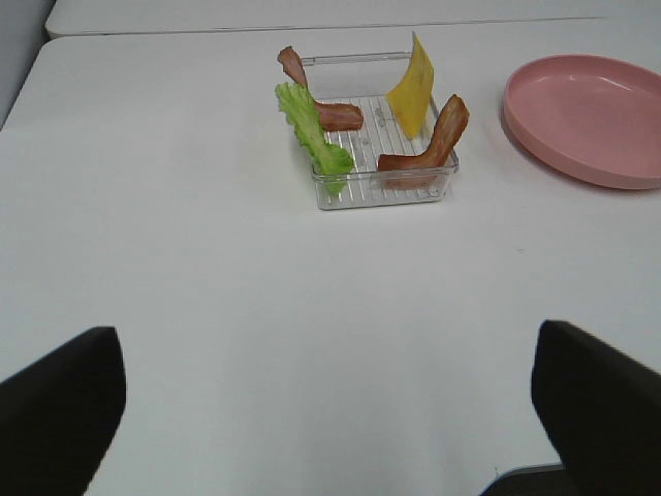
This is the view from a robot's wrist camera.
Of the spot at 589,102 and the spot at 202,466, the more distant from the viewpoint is the spot at 589,102.
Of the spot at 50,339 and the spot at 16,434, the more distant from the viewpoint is the spot at 50,339.
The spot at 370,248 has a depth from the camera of 45 cm.
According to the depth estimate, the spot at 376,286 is 43 cm from the camera.
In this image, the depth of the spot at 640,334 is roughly 40 cm.
